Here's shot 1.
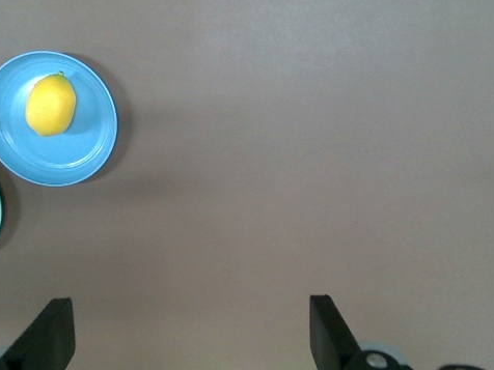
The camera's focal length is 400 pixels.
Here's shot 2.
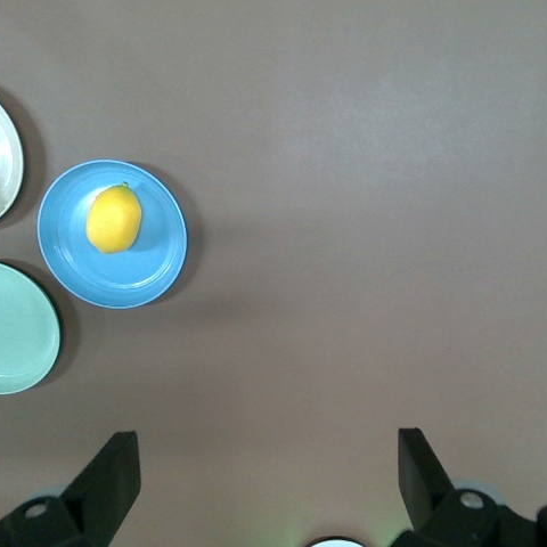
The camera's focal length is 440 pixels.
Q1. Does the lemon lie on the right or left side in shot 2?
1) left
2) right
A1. 1)

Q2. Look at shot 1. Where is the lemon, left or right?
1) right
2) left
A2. 2)

